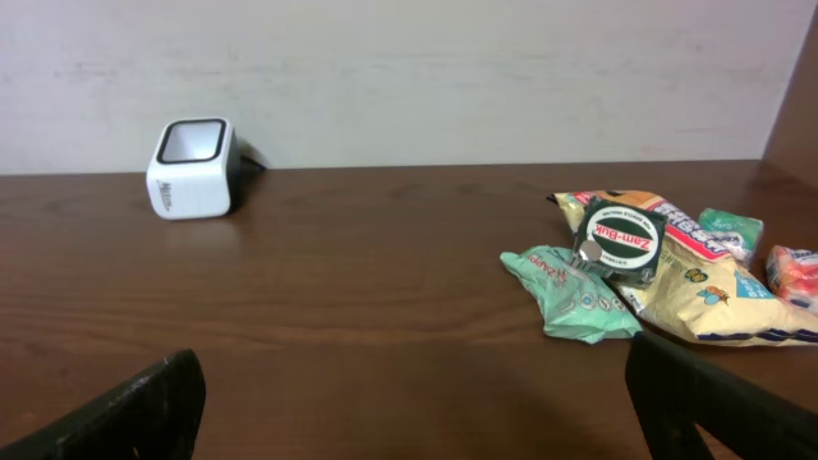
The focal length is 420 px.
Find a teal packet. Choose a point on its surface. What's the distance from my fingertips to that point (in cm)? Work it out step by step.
Where the fingertips would meet: at (404, 380), depth ≈ 9.5 cm
Teal packet: at (586, 314), depth ≈ 30.7 cm
Ahead = object depth − fingertip depth = 30.7 − 9.5 = 21.2 cm
Right of the fingertips ≈ 13.5 cm
Down from the fingertips ≈ 3.0 cm
Straight-line distance = √(ahead² + right² + down²) = √(21.2² + 13.5² + 3.0²) = 25.3 cm
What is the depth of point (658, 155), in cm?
62.3
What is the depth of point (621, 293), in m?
0.34
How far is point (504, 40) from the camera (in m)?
0.53
